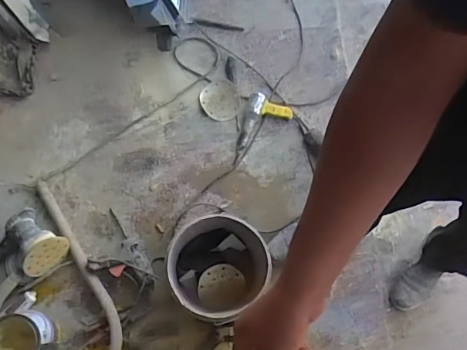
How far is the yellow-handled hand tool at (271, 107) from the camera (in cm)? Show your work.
Edges: (250, 98), (292, 119)
True size parallel to the image plane ≈ 15.5 cm
Size in the image = √((292 − 250)² + (119 − 98)²) = 47 px
Focal length ≈ 440 px
Distance = focal length × true size ÷ size in the image = 440 × 15.5 ÷ 47 = 145.1 cm
